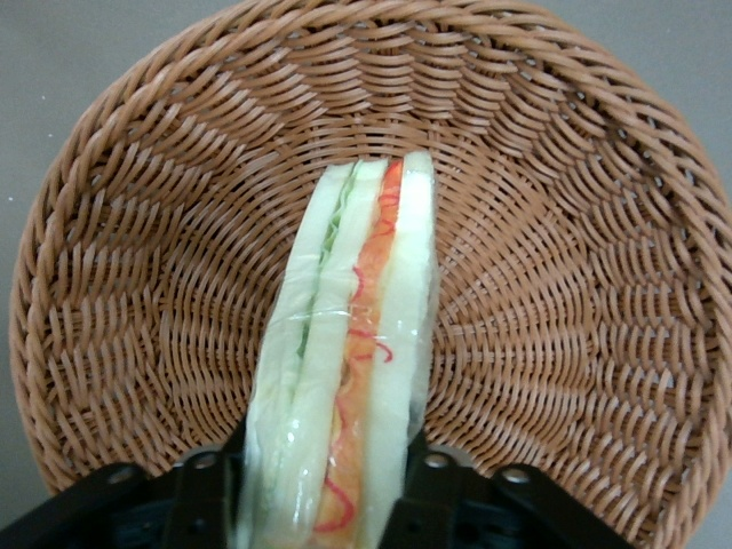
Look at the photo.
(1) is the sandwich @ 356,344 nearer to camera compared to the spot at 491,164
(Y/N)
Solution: Y
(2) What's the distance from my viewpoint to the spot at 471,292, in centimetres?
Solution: about 21.3 centimetres
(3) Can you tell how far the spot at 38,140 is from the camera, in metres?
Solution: about 0.216 metres
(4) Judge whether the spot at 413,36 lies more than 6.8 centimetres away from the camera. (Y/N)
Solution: Y
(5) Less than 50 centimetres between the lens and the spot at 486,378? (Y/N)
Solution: Y
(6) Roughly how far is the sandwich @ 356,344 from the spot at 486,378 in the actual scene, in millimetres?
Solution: about 113 millimetres
